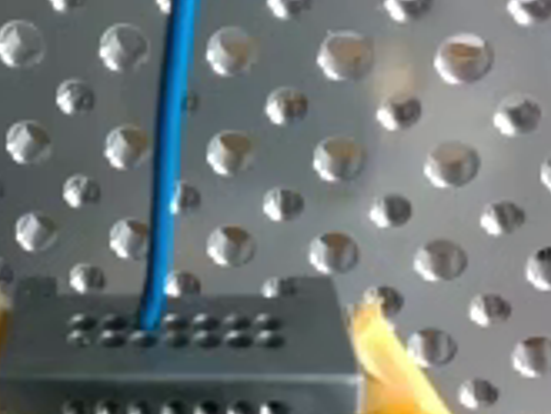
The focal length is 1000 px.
[request] I want to know how far the surface at (422, 258) is from the surface at (135, 348). (Unit: cm)
[reply] 10.5
[request] How far does the surface at (422, 258) lie from the point of view of this shot? (Unit: cm)
[reply] 19.9
[request] What's the distance to the surface at (135, 348) from the camera position? (Unit: cm)
[reply] 10.4
[request] Please report the distance between the lens and the surface at (202, 262). (Unit: cm)
[reply] 20.2
[request] So how far is the surface at (385, 155) from the surface at (202, 262)? (Unit: cm)
[reply] 4.3
[request] Next, the distance between the surface at (1, 81) and the surface at (218, 95). (Unit: cm)
[reply] 4.2
